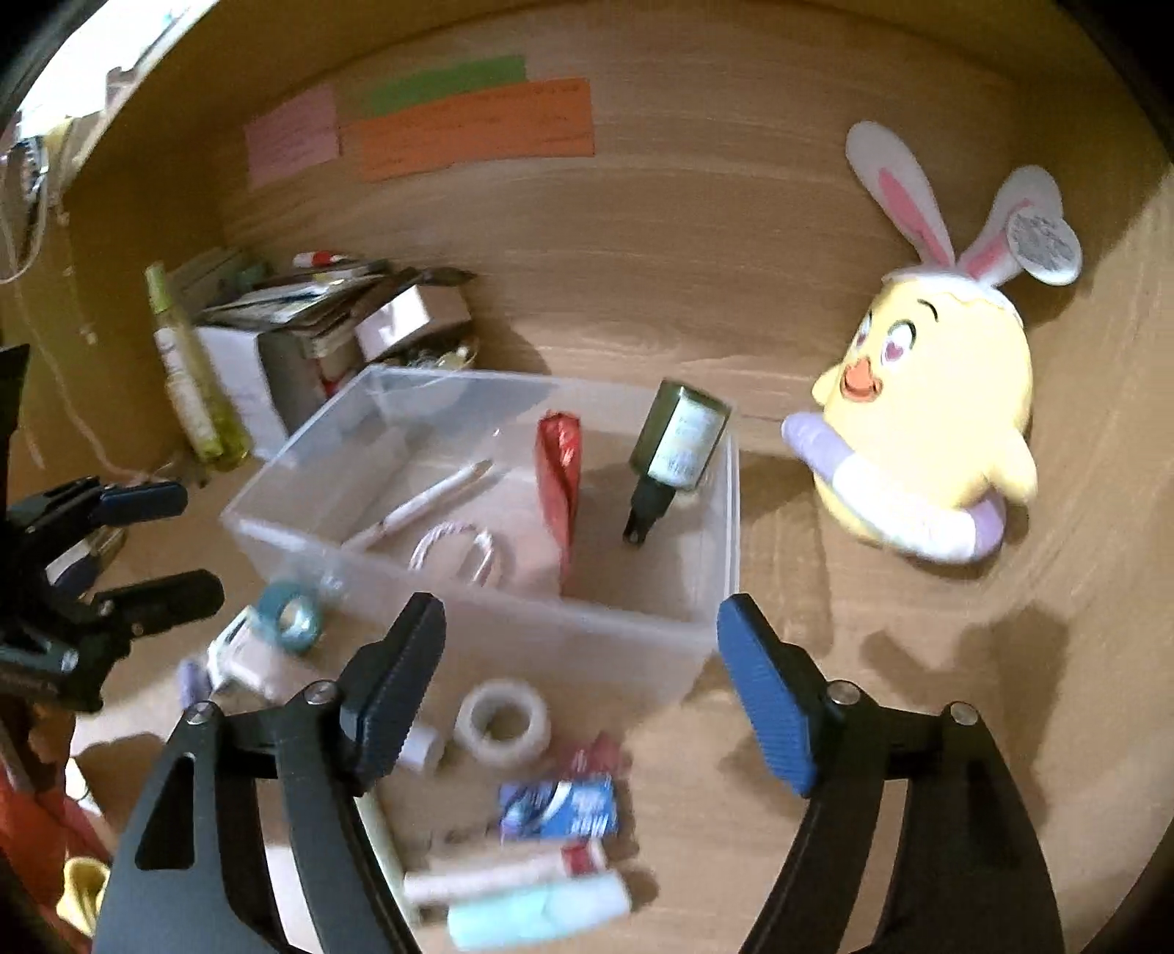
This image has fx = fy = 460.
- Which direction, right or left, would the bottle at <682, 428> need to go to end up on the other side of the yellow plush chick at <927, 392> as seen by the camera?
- Right
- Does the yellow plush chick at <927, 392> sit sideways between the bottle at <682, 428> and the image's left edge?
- No
